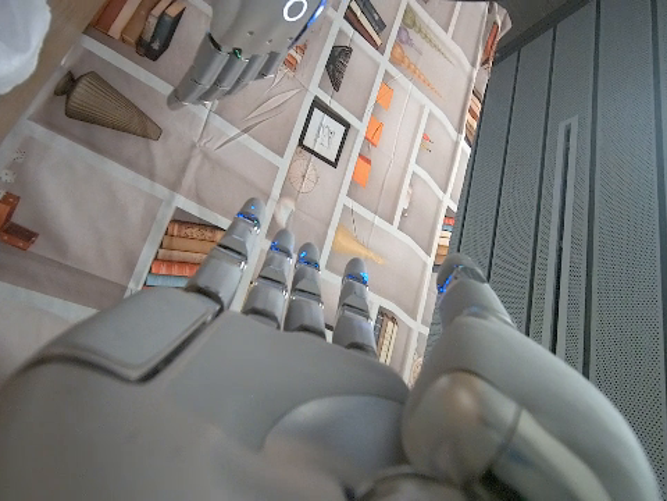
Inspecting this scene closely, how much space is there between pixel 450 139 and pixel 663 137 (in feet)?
3.047

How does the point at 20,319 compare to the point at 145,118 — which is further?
the point at 145,118

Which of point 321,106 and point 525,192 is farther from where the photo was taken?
point 525,192

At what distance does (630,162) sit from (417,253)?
3.529 ft

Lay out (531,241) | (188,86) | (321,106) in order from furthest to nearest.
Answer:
(531,241)
(321,106)
(188,86)

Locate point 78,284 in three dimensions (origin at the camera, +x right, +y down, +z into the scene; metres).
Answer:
(-0.357, 0.045, 0.423)

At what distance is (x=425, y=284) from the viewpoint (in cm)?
79.7

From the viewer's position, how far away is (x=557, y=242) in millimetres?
1322

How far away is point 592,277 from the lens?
1167 mm

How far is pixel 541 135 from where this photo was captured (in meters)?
1.597

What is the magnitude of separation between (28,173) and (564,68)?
2.153 meters

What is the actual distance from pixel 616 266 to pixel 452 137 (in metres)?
0.796

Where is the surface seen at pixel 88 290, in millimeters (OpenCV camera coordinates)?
(-347, 52, 428)

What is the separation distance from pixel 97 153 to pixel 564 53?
214.6 cm

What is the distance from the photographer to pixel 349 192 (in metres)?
0.684

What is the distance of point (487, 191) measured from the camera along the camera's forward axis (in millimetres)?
1743

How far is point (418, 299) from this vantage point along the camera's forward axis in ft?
2.561

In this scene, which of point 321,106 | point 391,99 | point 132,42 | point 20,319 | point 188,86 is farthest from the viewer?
point 391,99

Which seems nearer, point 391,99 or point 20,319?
point 20,319

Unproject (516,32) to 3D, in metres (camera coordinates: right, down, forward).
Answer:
(1.117, -1.226, 1.958)

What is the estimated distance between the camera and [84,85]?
0.449m

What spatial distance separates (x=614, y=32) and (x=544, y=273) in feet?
3.659

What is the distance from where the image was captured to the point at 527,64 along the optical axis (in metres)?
1.874
